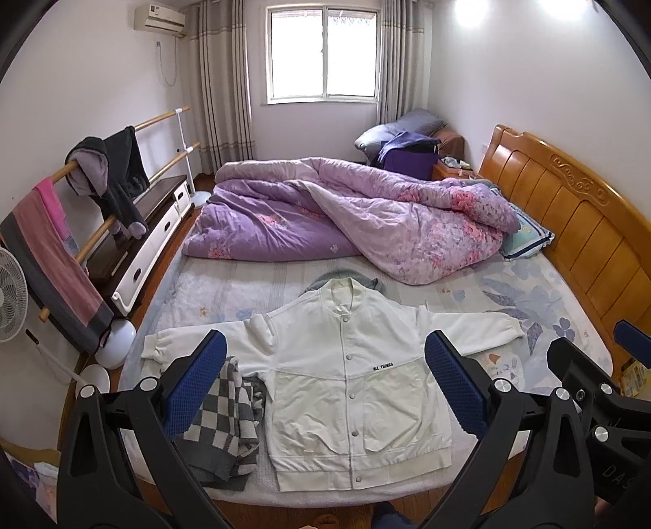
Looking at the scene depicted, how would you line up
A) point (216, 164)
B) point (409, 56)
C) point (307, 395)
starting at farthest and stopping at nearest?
1. point (216, 164)
2. point (409, 56)
3. point (307, 395)

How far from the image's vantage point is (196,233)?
1.045 m

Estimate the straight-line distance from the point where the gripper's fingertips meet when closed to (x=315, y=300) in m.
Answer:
0.712

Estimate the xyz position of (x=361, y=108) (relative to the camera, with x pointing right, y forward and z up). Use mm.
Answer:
(448, 2662, 1914)

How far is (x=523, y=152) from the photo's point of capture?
1165mm

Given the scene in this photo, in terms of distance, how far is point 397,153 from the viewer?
2.045 metres

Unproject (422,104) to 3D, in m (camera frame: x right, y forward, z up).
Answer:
(1.263, 2.599, 2.058)

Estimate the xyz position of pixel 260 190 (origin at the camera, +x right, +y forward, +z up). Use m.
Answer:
(-0.343, 1.258, 0.381)

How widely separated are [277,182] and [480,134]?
186.8 cm

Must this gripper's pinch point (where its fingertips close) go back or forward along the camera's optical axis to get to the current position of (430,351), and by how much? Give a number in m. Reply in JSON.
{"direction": "back", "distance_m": 0.024}

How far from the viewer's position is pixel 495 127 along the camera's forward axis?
1404mm

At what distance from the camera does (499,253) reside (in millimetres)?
1068

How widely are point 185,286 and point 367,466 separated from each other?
89.2 centimetres

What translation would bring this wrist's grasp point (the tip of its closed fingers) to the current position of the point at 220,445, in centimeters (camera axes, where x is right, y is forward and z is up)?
(-22.7, 26.6, -36.0)

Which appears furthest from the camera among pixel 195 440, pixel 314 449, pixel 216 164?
pixel 216 164

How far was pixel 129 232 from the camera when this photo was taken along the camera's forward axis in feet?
4.334

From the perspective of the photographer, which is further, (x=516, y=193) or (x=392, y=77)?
(x=392, y=77)

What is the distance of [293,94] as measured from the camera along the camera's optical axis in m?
2.615

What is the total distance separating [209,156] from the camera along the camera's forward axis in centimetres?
282.6

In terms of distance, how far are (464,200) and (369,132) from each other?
1947 mm

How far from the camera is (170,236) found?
1.843m

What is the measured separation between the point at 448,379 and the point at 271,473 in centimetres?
61.6

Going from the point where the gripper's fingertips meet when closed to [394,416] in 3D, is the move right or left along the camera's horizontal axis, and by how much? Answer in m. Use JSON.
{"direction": "right", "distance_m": 0.181}

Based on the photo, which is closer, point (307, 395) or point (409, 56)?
point (307, 395)

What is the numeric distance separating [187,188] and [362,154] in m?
2.173

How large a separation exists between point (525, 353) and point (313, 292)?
84.4cm
